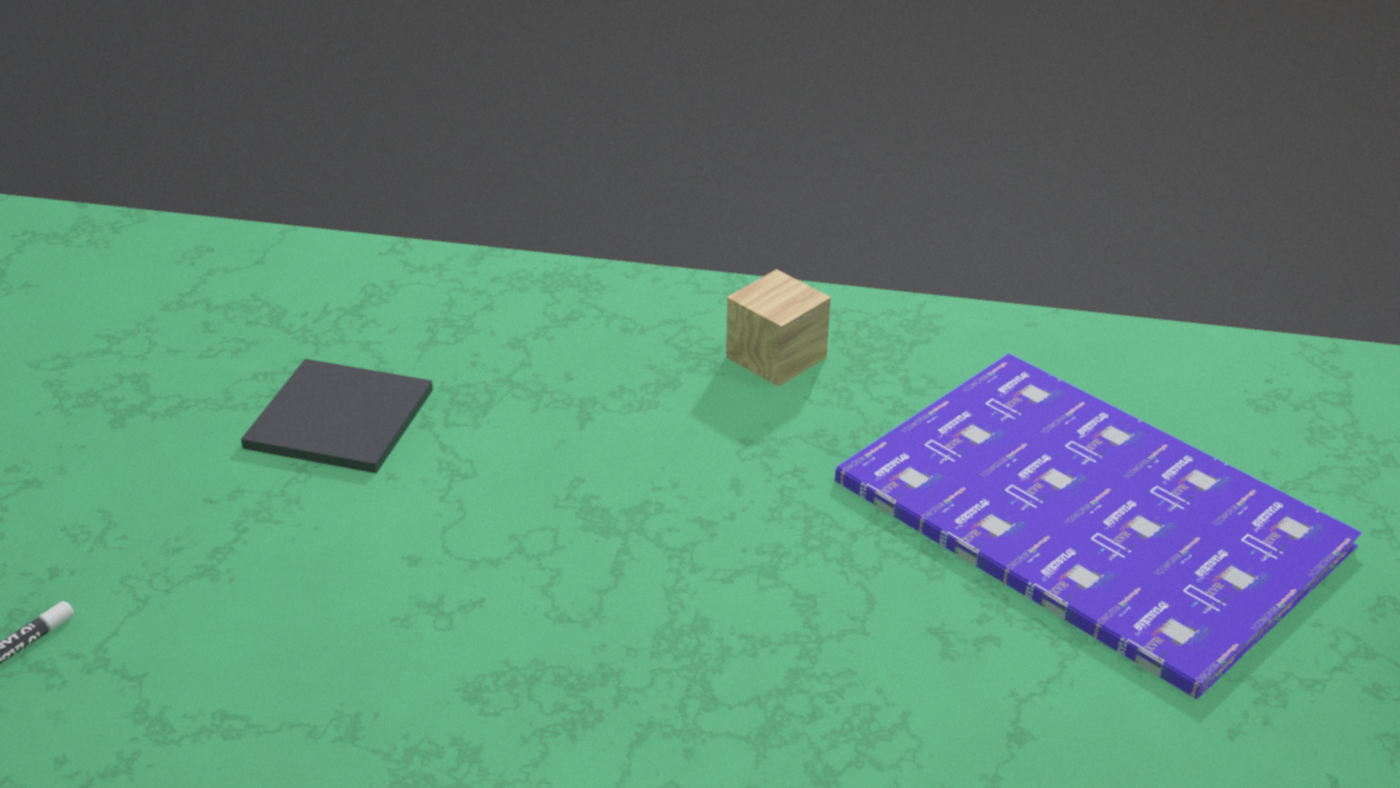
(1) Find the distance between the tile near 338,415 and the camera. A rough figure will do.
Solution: 90 centimeters
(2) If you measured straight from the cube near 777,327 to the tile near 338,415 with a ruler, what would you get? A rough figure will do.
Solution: 24 centimeters
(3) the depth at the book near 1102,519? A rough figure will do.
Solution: 83 centimeters
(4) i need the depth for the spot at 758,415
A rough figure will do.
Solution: 92 centimeters
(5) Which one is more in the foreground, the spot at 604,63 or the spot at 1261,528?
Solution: The spot at 1261,528
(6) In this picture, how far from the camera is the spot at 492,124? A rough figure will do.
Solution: 258 centimeters
